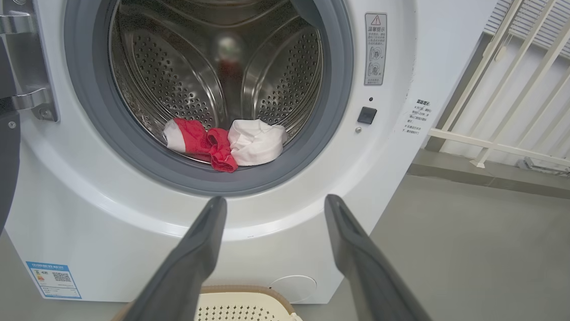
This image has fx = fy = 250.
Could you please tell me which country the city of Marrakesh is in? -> Marrakesh is in Morocco.
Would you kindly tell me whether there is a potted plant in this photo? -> No, there isn't a potted plant in view.
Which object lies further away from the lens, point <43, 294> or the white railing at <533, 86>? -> The white railing at <533, 86>.
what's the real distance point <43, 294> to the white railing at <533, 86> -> 205.6 cm.
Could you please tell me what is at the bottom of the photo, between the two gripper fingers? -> A cream basket with holes
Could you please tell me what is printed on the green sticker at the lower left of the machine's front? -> The sticker there is actually blue and white rather than green, and it has what looks like a QR code on it.
